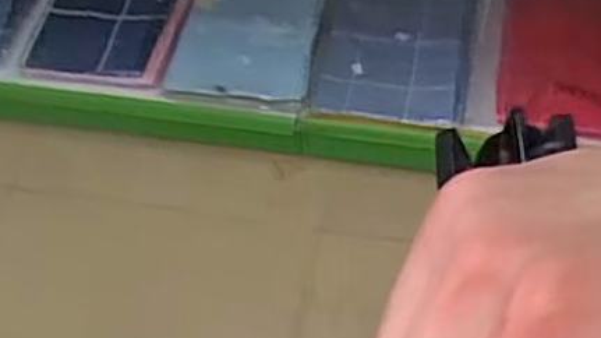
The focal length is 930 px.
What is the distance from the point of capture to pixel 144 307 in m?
1.63

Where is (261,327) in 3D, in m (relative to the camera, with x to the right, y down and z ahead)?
(-0.064, 0.259, 1.523)

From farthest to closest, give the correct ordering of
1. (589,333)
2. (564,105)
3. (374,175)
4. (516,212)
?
(374,175), (564,105), (516,212), (589,333)

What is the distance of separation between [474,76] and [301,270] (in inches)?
17.84

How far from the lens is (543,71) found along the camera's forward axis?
1614 mm

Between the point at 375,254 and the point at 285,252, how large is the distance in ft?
0.50

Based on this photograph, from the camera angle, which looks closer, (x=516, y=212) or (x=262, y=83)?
(x=516, y=212)

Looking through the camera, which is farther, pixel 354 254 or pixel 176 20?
pixel 176 20

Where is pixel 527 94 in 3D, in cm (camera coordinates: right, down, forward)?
(39.1, -12.8, 160.4)

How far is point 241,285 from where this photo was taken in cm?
156.8

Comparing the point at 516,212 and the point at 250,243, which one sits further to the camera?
the point at 250,243

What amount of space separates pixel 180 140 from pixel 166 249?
21.2 centimetres

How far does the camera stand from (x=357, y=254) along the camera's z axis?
1.53 meters

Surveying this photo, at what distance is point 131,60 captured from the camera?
68.28 inches

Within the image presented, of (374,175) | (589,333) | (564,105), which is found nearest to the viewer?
(589,333)

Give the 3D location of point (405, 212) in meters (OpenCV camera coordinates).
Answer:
(0.178, 0.075, 1.582)

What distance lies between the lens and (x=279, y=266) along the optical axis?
1546 mm

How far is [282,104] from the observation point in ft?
5.34

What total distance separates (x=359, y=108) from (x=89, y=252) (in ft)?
1.81

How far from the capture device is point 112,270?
5.485 ft

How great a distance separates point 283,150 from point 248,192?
0.326 ft

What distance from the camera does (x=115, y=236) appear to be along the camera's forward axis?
168.4cm

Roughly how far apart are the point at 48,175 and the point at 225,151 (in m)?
0.33
